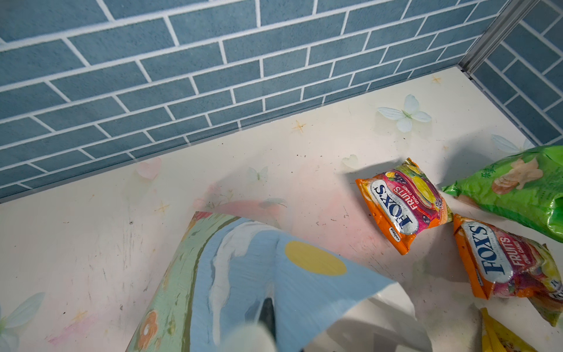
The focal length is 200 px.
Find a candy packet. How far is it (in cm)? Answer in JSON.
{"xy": [407, 206], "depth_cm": 32.2}
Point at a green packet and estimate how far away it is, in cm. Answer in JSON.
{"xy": [493, 191], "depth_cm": 31.7}
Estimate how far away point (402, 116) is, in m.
0.461
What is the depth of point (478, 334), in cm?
30.2
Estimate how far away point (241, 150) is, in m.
0.432
